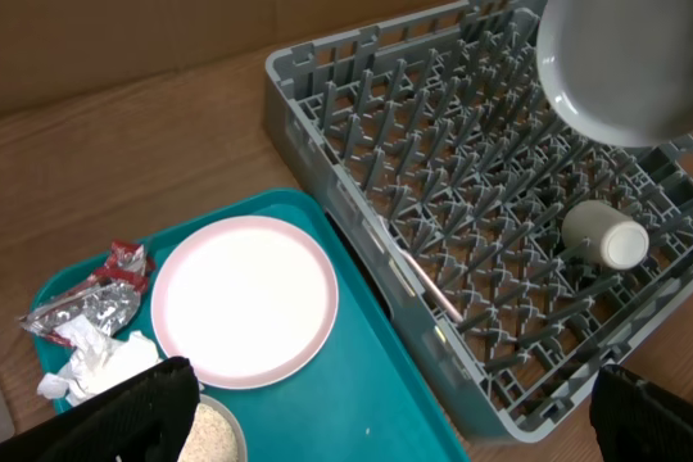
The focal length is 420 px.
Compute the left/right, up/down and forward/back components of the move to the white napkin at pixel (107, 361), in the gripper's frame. Left: 25.9 centimetres, down: 19.5 centimetres, forward: 21.1 centimetres
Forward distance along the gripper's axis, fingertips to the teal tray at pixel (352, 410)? Approx. 23.4 centimetres
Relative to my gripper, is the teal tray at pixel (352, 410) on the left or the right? Left
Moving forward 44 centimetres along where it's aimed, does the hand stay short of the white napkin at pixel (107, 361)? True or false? False
